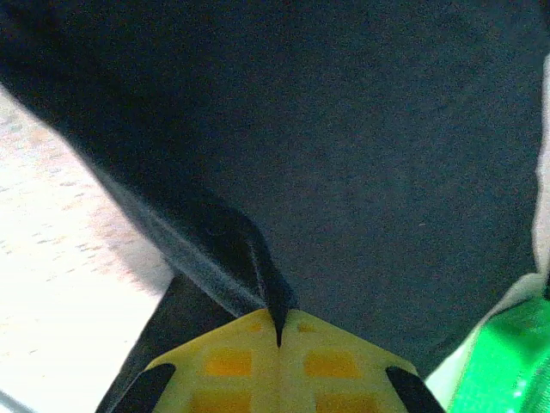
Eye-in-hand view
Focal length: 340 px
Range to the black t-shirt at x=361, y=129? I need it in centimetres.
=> 28.7 centimetres
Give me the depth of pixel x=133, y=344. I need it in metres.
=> 0.255 metres
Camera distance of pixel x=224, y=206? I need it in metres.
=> 0.244 metres
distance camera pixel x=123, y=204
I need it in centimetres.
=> 21.2 centimetres
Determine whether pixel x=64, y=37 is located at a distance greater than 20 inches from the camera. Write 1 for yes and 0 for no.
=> 0
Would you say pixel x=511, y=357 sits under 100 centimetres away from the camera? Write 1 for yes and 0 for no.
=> 1
